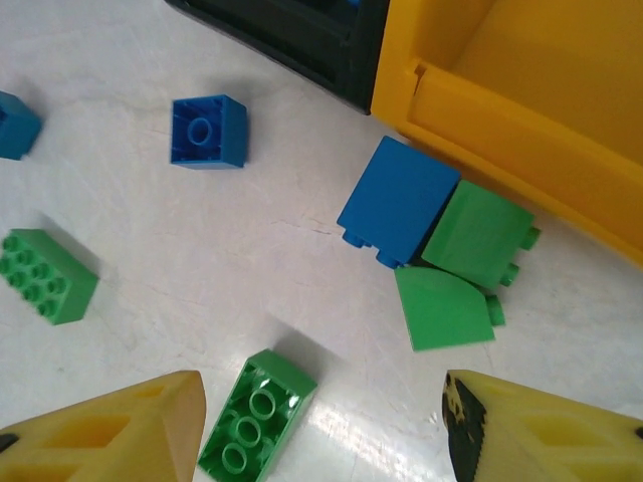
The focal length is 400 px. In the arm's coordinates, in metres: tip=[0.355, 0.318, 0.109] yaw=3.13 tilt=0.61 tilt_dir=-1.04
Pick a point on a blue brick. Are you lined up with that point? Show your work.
Blue brick: pixel (21, 125)
Going straight down, the gripper lands at: (391, 328)
Offset right in the image ≈ -0.233 m
Offset up in the image ≈ 0.121 m
Image right, in the arm's axes = (cos(yaw), sin(yaw)) = (cos(3.13), sin(3.13)) = (-1.000, 0.012)
Image up, in the arm's axes = (-sin(yaw), cos(yaw)) = (-0.012, -1.000)
Move = offset right · image right + offset up · image up = -0.233 · (-1.000, 0.012) + 0.121 · (-0.012, -1.000) = (0.232, -0.124) m
Target = tip + move = (0.355, 0.318) + (0.232, -0.124) = (0.587, 0.194) m
Length of the move = √(0.232² + (-0.124)²) = 0.263 m
Lined up (within 0.02 m)? 0.263 ≥ 0.02, so no
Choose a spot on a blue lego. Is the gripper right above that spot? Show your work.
Blue lego: pixel (398, 200)
Going straight down, the gripper lands at: (391, 328)
Offset right in the image ≈ 0.009 m
Offset up in the image ≈ 0.053 m
Image right, in the arm's axes = (cos(yaw), sin(yaw)) = (cos(3.13), sin(3.13)) = (-1.000, 0.012)
Image up, in the arm's axes = (-sin(yaw), cos(yaw)) = (-0.012, -1.000)
Move = offset right · image right + offset up · image up = 0.009 · (-1.000, 0.012) + 0.053 · (-0.012, -1.000) = (-0.010, -0.053) m
Target = tip + move = (0.355, 0.318) + (-0.010, -0.053) = (0.345, 0.265) m
Length of the move = √((-0.010)² + (-0.053)²) = 0.054 m
Lined up (within 0.02 m)? 0.054 ≥ 0.02, so no
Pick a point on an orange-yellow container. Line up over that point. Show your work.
Orange-yellow container: pixel (520, 89)
Going straight down, the gripper lands at: (391, 328)
Offset right in the image ≈ 0.055 m
Offset up in the image ≈ 0.098 m
Image right, in the arm's axes = (cos(yaw), sin(yaw)) = (cos(3.13), sin(3.13)) = (-1.000, 0.012)
Image up, in the arm's axes = (-sin(yaw), cos(yaw)) = (-0.012, -1.000)
Move = offset right · image right + offset up · image up = 0.055 · (-1.000, 0.012) + 0.098 · (-0.012, -1.000) = (-0.056, -0.097) m
Target = tip + move = (0.355, 0.318) + (-0.056, -0.097) = (0.299, 0.221) m
Length of the move = √((-0.056)² + (-0.097)²) = 0.112 m
Already lined up (within 0.02 m)? 0.112 ≥ 0.02, so no
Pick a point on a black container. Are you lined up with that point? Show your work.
Black container: pixel (327, 39)
Going straight down, the gripper lands at: (391, 328)
Offset right in the image ≈ -0.012 m
Offset up in the image ≈ 0.111 m
Image right, in the arm's axes = (cos(yaw), sin(yaw)) = (cos(3.13), sin(3.13)) = (-1.000, 0.012)
Image up, in the arm's axes = (-sin(yaw), cos(yaw)) = (-0.012, -1.000)
Move = offset right · image right + offset up · image up = -0.012 · (-1.000, 0.012) + 0.111 · (-0.012, -1.000) = (0.011, -0.111) m
Target = tip + move = (0.355, 0.318) + (0.011, -0.111) = (0.366, 0.207) m
Length of the move = √(0.011² + (-0.111)²) = 0.112 m
Lined up (within 0.02 m)? 0.112 ≥ 0.02, so no
